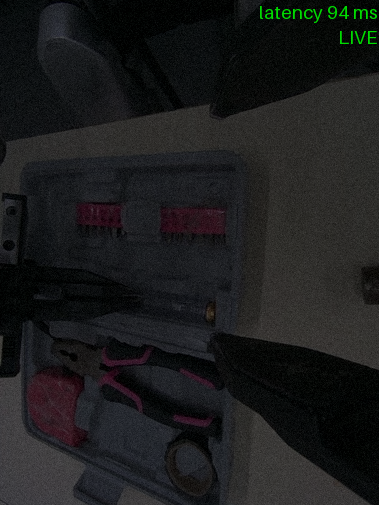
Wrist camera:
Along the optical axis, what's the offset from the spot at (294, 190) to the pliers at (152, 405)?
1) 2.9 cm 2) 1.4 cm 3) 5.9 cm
1) 2.9 cm
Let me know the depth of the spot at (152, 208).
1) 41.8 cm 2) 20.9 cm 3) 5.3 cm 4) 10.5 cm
2) 20.9 cm
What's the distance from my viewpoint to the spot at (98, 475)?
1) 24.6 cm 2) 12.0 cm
1) 24.6 cm
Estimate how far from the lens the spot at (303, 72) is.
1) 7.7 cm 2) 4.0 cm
1) 7.7 cm
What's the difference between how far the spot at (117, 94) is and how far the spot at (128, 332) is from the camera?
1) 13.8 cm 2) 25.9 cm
1) 13.8 cm
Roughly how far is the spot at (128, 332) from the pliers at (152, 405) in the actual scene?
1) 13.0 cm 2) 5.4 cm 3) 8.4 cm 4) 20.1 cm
2) 5.4 cm
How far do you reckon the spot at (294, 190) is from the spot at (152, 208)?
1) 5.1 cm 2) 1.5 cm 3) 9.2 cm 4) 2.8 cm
3) 9.2 cm
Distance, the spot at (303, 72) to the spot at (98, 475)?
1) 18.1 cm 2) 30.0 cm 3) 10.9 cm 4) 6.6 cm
2) 30.0 cm
